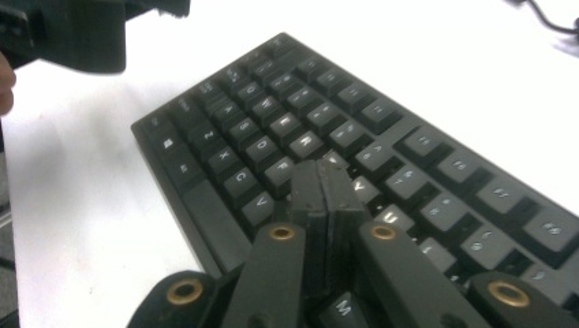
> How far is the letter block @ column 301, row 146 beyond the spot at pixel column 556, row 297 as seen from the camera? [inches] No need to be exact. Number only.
2
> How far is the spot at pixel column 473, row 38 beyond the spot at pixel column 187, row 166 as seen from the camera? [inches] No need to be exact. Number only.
2
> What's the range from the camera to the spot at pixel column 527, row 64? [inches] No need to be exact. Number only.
7
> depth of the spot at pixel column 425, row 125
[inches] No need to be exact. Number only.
6
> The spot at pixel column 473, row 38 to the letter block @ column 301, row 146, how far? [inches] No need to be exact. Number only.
6
